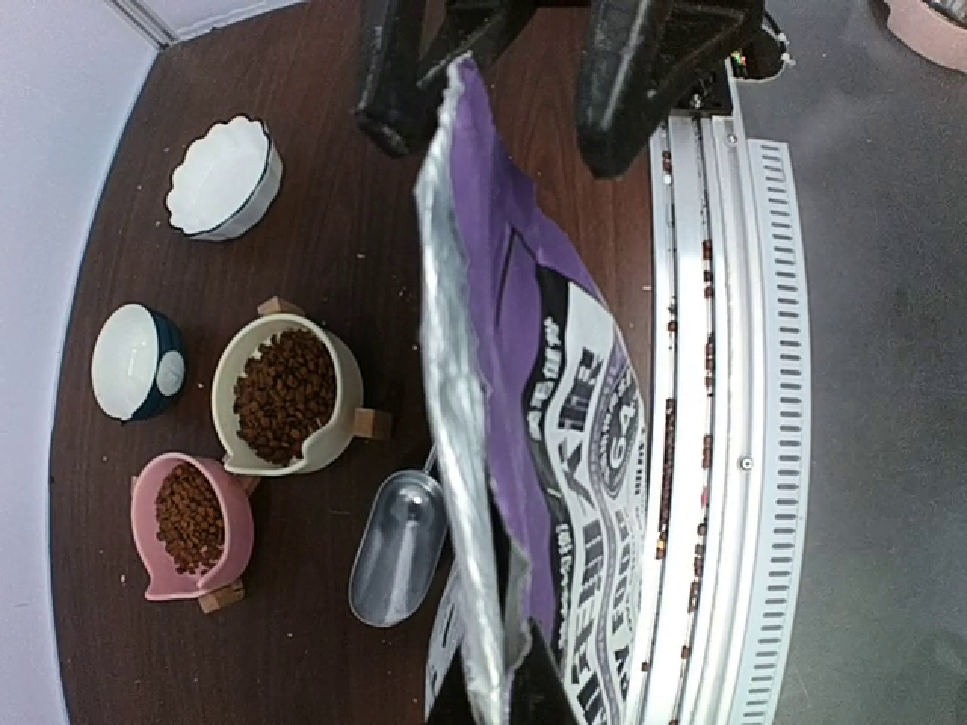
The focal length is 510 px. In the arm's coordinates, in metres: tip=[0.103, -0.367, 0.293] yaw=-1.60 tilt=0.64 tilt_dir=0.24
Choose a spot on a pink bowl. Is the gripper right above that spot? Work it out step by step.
Pink bowl: pixel (169, 585)
Where the gripper would land: (575, 520)
Error right in the image ≈ -0.343 m
Error up in the image ≈ -0.081 m
Image right, in the arm's axes = (cos(yaw), sin(yaw)) = (cos(-1.60), sin(-1.60)) = (-0.029, -1.000)
Image up, in the arm's axes = (-sin(yaw), cos(yaw)) = (1.000, -0.029)
Move = error right · image right + error up · image up = -0.343 · (-0.029, -1.000) + (-0.081) · (1.000, -0.029) = (-0.071, 0.345) m
New position = tip + move = (0.103, -0.367) + (-0.071, 0.345) = (0.032, -0.022) m
Length of the move = √((-0.071)² + 0.345²) = 0.352 m
Lined up (within 0.02 m)? 0.352 ≥ 0.02, so no
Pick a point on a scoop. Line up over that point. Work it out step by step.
Scoop: pixel (404, 535)
Where the gripper would land: (575, 520)
Error right in the image ≈ -0.127 m
Error up in the image ≈ -0.015 m
Image right, in the arm's axes = (cos(yaw), sin(yaw)) = (cos(-1.60), sin(-1.60)) = (-0.029, -1.000)
Image up, in the arm's axes = (-sin(yaw), cos(yaw)) = (1.000, -0.029)
Move = error right · image right + error up · image up = -0.127 · (-0.029, -1.000) + (-0.015) · (1.000, -0.029) = (-0.011, 0.127) m
New position = tip + move = (0.103, -0.367) + (-0.011, 0.127) = (0.092, -0.240) m
Length of the move = √((-0.011)² + 0.127²) = 0.127 m
Lined up to begin with (within 0.02 m)? 0.127 ≥ 0.02, so no
